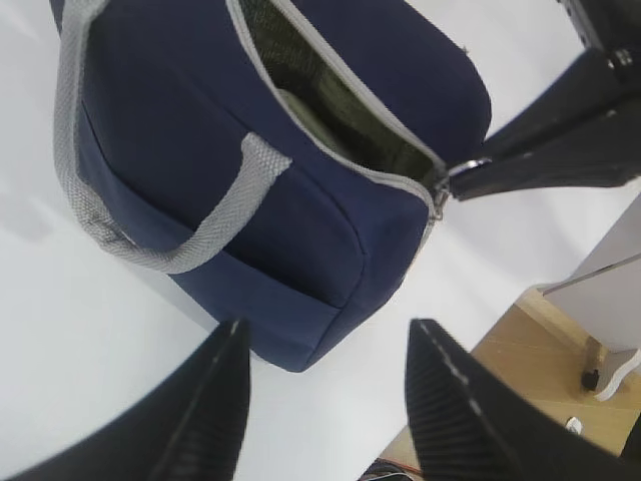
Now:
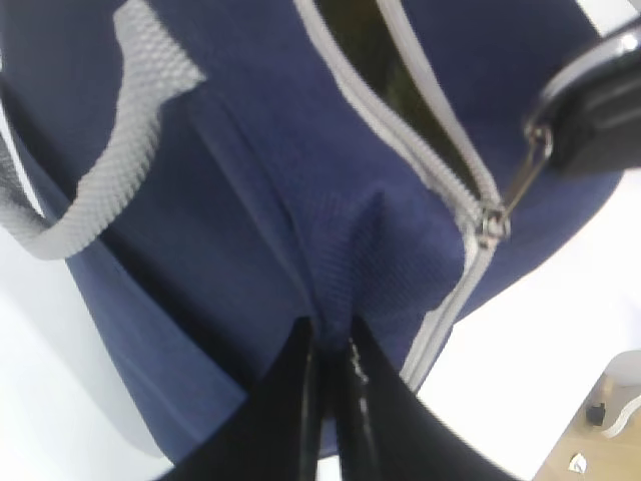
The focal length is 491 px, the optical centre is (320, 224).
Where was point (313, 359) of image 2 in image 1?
on the gripper
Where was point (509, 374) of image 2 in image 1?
[426, 298]
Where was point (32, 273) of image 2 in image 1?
[55, 226]
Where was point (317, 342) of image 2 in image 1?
on the gripper
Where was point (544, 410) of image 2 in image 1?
[455, 325]
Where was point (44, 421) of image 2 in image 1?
[68, 325]
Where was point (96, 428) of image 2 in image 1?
[104, 330]
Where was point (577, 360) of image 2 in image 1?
[487, 288]
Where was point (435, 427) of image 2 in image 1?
on the gripper
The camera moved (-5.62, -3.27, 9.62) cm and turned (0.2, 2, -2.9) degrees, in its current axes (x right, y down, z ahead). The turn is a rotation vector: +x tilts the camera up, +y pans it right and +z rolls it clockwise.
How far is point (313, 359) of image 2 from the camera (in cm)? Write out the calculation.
In image 1: it moves with the camera, so can't triangulate
Depth by eye ≈ 9.7 cm
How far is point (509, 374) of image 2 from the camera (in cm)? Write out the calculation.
In image 1: (426, 298)
Lens distortion: small
Without the rotation = (426, 298) rotated by (-0.2, -2, 2.9) degrees = (404, 304)
Disparity in x = 404 − 509 = -105 px
Pixels from centre = 404 − 320 = 84 px
Depth = (focal length × move right − pixels from centre × move ahead) ÷ disparity = (491 × (-5.62) − 84 × 9.62) ÷ (-105) = (-2759.42 − 808.08) ÷ (-105) = -3567.5 ÷ (-105) = 34.0 cm
